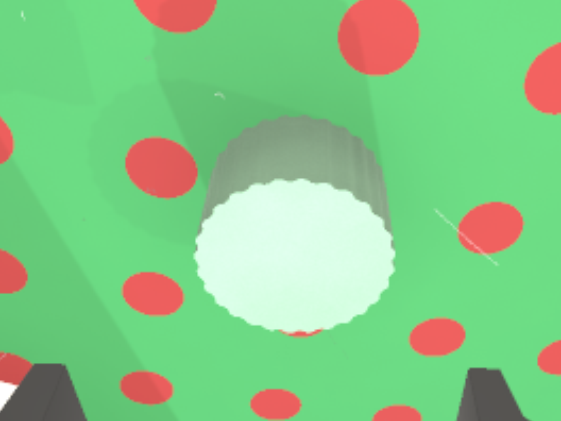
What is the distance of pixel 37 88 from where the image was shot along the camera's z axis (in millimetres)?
175

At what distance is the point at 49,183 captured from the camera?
193 mm

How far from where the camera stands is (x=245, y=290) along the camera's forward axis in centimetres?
17.1

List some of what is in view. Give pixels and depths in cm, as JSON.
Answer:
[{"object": "cap", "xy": [296, 226], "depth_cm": 15.8}]

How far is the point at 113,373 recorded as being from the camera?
0.241 m

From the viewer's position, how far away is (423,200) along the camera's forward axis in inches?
7.45

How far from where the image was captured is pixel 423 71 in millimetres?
166

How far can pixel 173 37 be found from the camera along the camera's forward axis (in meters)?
0.165
